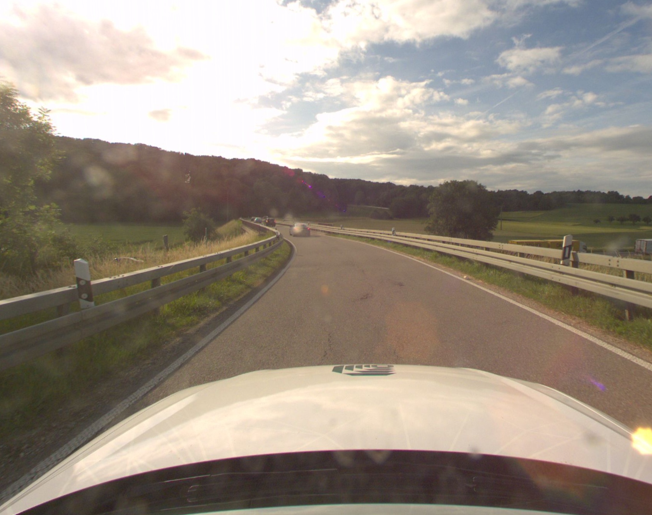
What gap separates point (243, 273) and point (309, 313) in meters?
5.15

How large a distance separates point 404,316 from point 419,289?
2474mm

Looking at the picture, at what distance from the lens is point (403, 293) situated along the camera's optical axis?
26.4 ft

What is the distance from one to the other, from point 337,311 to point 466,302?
93.4 inches

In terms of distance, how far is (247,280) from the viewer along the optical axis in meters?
10.7

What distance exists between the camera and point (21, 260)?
11445mm

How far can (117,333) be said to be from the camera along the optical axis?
5.50m

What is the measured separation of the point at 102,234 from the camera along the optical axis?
1279 centimetres

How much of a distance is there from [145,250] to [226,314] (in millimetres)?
4897

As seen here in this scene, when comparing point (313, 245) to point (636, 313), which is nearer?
point (636, 313)

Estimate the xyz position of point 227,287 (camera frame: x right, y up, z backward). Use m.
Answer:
(-2.27, -0.67, -9.29)

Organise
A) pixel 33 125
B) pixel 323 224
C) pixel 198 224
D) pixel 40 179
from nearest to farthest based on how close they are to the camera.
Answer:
pixel 33 125 < pixel 40 179 < pixel 323 224 < pixel 198 224

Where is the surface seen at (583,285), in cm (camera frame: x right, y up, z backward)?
(407, -45, -561)

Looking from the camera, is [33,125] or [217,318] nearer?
[217,318]

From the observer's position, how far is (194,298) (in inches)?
303

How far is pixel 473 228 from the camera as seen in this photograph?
50800 millimetres

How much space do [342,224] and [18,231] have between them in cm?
2797

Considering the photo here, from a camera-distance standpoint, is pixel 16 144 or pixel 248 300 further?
pixel 16 144

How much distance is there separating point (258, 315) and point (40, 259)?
8712 millimetres

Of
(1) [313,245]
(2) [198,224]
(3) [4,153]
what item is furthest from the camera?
(2) [198,224]

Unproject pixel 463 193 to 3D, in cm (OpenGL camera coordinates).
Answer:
(1913, 862, -4964)

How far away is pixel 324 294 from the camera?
27.9ft

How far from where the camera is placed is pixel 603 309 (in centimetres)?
525
